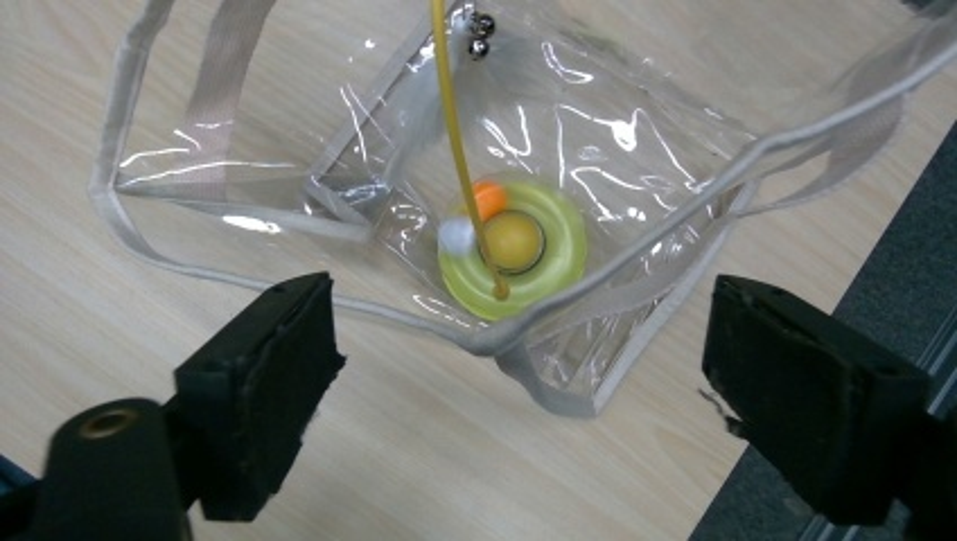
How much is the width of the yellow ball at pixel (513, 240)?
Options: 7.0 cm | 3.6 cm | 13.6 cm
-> 3.6 cm
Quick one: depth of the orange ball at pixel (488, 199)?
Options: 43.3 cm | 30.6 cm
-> 30.6 cm
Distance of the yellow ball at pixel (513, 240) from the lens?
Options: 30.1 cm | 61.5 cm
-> 30.1 cm
